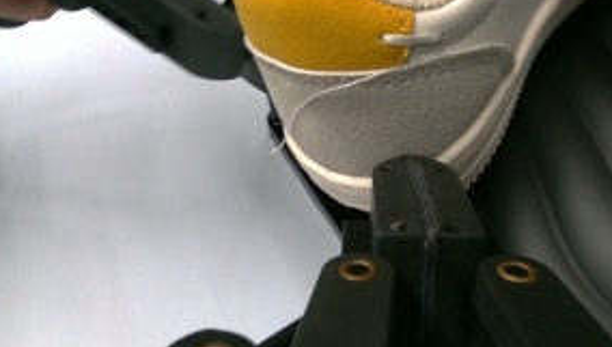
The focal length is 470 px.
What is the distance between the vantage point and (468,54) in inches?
4.17

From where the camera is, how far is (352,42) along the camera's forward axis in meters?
0.099

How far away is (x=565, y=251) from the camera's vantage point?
0.128m

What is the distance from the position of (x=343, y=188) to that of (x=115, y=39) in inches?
13.03

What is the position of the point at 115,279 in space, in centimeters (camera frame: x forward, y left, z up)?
(25.8, 9.8, -5.5)

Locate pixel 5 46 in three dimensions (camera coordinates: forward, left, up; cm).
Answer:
(40.8, 24.3, 10.4)

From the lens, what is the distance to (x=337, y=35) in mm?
99

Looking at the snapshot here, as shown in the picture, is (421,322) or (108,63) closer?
(421,322)

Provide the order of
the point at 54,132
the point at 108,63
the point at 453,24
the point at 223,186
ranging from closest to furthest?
the point at 453,24 < the point at 223,186 < the point at 54,132 < the point at 108,63

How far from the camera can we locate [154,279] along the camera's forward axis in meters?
0.254

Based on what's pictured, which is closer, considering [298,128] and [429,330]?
[429,330]

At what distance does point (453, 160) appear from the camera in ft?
0.417

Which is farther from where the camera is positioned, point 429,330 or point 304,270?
point 304,270

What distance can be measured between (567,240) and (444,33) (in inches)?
2.89

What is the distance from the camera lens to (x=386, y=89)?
0.355 feet

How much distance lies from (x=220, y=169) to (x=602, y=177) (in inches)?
8.50

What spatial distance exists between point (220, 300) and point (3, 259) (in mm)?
129

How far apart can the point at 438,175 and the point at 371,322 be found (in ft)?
0.144

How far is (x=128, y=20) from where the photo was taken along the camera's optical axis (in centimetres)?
11.8

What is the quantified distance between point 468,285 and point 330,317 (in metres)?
0.027

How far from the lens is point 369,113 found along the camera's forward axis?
0.114 m

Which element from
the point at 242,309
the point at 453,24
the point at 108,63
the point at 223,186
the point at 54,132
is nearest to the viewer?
the point at 453,24

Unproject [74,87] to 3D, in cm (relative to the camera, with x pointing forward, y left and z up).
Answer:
(36.3, 16.8, 6.4)
